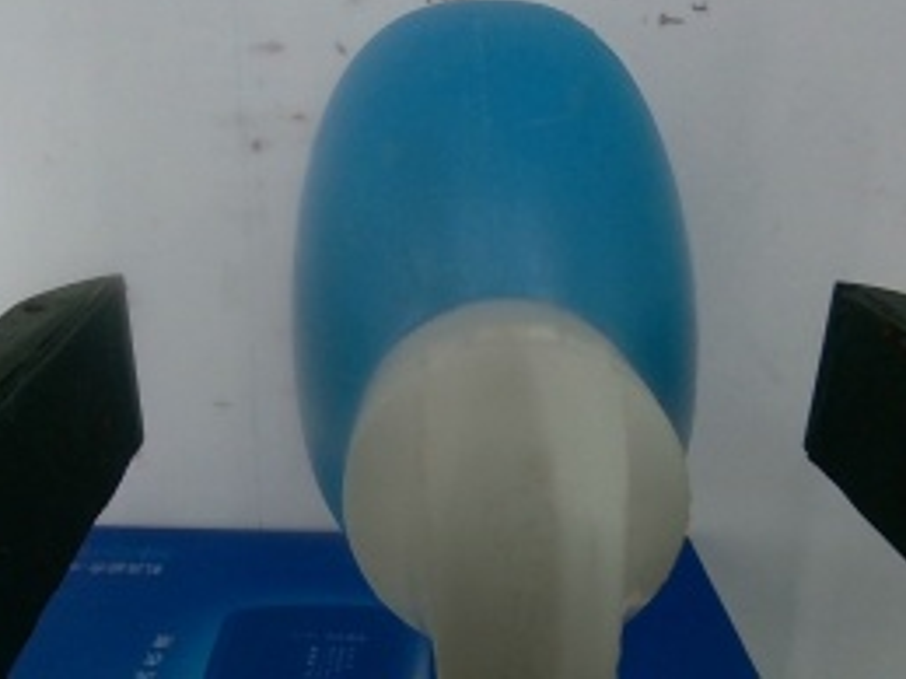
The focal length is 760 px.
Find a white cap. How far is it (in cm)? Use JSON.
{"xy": [512, 484], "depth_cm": 6.4}
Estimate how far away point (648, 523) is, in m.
0.068
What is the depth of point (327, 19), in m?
0.238
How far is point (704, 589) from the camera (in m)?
0.248
